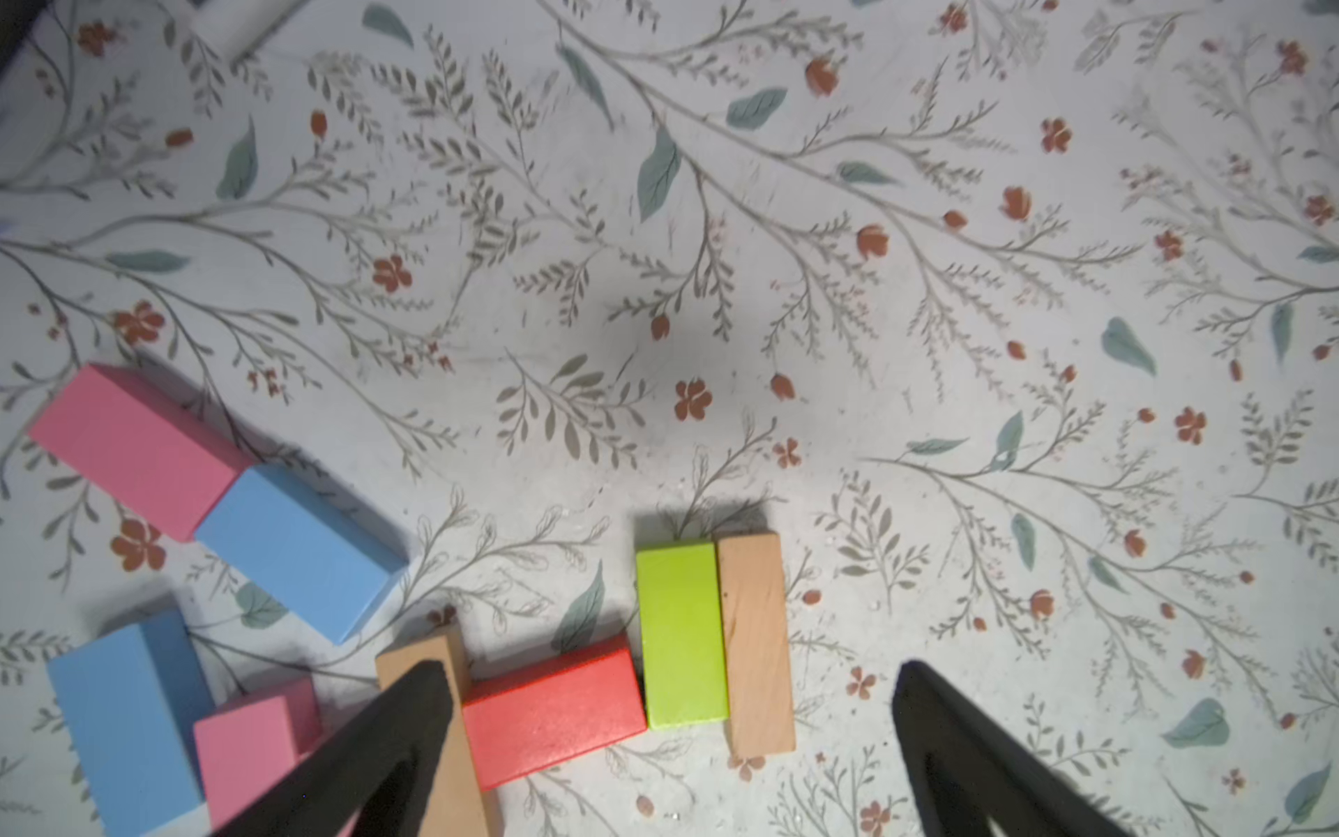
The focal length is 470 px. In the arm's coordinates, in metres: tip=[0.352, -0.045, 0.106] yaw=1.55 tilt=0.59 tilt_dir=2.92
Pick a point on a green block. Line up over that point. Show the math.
Green block: at (676, 570)
Going straight down, the gripper lands at: (640, 589)
Gap right in the image: about 0.013 m
Gap up in the image: about 0.006 m
Image right, in the arm's axes = (cos(yaw), sin(yaw)) = (cos(1.55), sin(1.55)) = (0.021, 1.000)
Image up, in the arm's axes = (-sin(yaw), cos(yaw)) = (-1.000, 0.021)
Move = gap right * image right + gap up * image up = 0.013 * (0.021, 1.000) + 0.006 * (-1.000, 0.021) = (-0.006, 0.013) m
Target = tip + move = (0.352, -0.045) + (-0.006, 0.013) = (0.346, -0.032) m
Length of the move = sqrt((-0.006)^2 + 0.013^2) = 0.014 m
Lined up before the move (within 0.02 m)? 0.014 < 0.02, so yes
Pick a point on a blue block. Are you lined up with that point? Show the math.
Blue block: at (272, 527)
Going straight down, the gripper lands at: (640, 589)
Gap right in the image: about -0.126 m
Gap up in the image: about 0.022 m
Image right, in the arm's axes = (cos(yaw), sin(yaw)) = (cos(1.55), sin(1.55)) = (0.021, 1.000)
Image up, in the arm's axes = (-sin(yaw), cos(yaw)) = (-1.000, 0.021)
Move = gap right * image right + gap up * image up = -0.126 * (0.021, 1.000) + 0.022 * (-1.000, 0.021) = (-0.025, -0.126) m
Target = tip + move = (0.352, -0.045) + (-0.025, -0.126) = (0.327, -0.171) m
Length of the move = sqrt((-0.025)^2 + (-0.126)^2) = 0.128 m
Lined up (within 0.02 m)? 0.128 >= 0.02, so no
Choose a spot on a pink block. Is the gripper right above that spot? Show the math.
Pink block: at (258, 736)
Going straight down, the gripper lands at: (640, 589)
Gap right in the image: about -0.127 m
Gap up in the image: about -0.042 m
Image right, in the arm's axes = (cos(yaw), sin(yaw)) = (cos(1.55), sin(1.55)) = (0.021, 1.000)
Image up, in the arm's axes = (-sin(yaw), cos(yaw)) = (-1.000, 0.021)
Move = gap right * image right + gap up * image up = -0.127 * (0.021, 1.000) + (-0.042) * (-1.000, 0.021) = (0.039, -0.128) m
Target = tip + move = (0.352, -0.045) + (0.039, -0.128) = (0.391, -0.173) m
Length of the move = sqrt(0.039^2 + (-0.128)^2) = 0.134 m
Lined up (within 0.02 m)? 0.134 >= 0.02, so no
